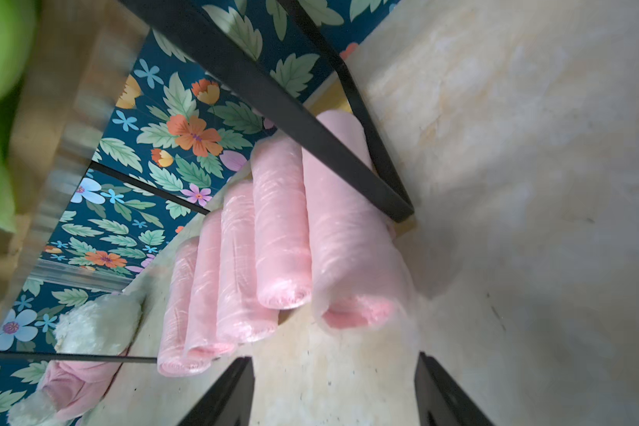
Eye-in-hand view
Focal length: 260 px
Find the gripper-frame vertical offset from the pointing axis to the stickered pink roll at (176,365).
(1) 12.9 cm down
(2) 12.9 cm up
1
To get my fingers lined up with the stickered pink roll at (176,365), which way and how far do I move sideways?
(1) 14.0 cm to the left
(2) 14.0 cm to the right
1
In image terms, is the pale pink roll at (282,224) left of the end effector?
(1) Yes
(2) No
1
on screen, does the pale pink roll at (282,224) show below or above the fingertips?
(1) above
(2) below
1
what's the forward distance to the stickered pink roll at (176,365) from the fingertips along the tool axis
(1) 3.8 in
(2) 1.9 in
1
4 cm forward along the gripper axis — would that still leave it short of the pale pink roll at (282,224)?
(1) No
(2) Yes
2
